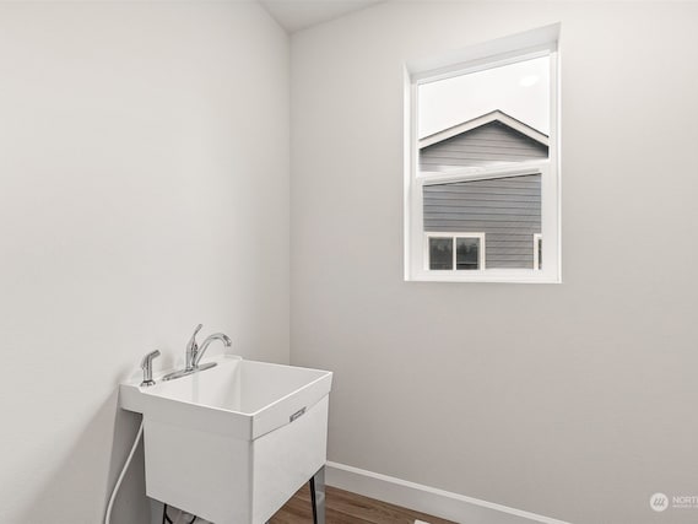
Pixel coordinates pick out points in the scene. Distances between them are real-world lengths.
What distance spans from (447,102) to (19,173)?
5.78 feet

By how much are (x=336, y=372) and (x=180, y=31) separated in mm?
1696

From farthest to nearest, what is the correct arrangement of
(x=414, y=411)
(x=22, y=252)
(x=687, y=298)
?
(x=414, y=411)
(x=687, y=298)
(x=22, y=252)

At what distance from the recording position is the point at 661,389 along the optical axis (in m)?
1.37

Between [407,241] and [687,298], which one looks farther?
[407,241]

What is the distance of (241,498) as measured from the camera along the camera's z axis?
41.0 inches

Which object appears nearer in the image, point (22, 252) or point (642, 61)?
point (22, 252)

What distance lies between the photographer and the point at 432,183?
1.89m

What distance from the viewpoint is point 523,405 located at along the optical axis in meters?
1.58

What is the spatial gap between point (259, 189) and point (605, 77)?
1.58m

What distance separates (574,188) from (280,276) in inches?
57.4

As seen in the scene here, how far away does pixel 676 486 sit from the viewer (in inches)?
53.5

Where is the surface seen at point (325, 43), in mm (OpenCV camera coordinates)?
(-128, -1205, 2027)

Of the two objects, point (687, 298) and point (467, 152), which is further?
point (467, 152)

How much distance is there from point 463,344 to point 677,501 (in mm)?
915

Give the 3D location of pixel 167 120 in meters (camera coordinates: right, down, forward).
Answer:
(-0.69, -0.54, 1.41)

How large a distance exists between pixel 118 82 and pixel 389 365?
1.60 m

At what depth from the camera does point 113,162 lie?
121 cm

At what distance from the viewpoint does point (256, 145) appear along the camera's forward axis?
74.4 inches

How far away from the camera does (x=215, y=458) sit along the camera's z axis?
108 centimetres

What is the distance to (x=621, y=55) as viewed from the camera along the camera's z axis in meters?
1.43

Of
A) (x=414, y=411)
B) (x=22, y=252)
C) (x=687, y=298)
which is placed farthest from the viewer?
(x=414, y=411)

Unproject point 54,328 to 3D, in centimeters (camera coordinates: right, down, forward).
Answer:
(-84, 19, 104)
